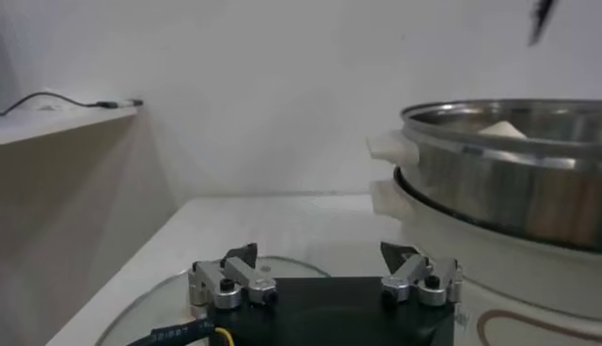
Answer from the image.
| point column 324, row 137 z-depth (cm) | 68.2 |
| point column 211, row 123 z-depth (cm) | 69.0 |
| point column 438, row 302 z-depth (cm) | 15.3 |
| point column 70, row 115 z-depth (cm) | 54.1 |
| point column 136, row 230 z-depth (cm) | 79.5 |
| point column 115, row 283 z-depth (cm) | 44.2 |
